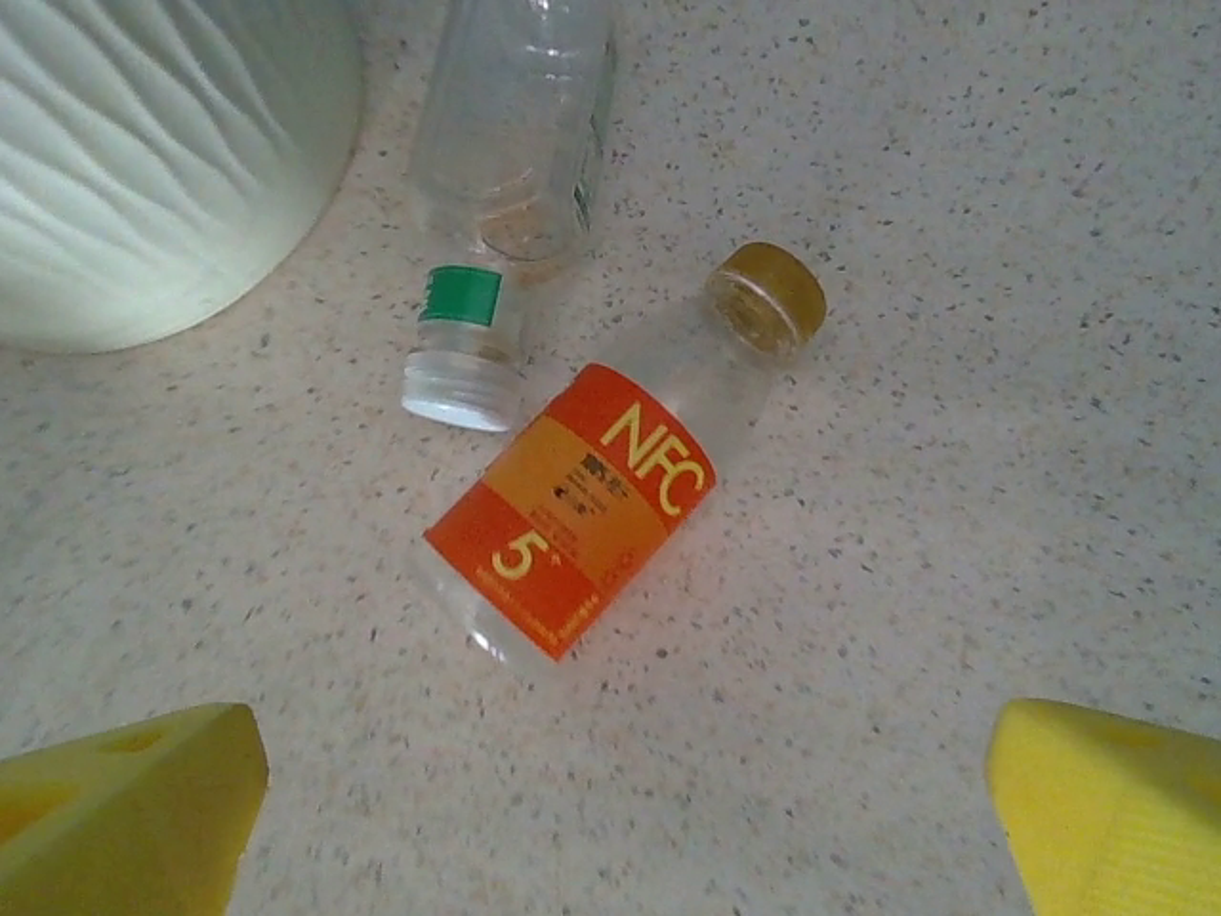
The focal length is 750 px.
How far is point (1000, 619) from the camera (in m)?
0.256
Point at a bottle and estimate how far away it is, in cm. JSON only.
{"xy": [510, 138], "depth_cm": 24.5}
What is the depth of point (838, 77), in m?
0.301
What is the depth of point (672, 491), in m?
0.221
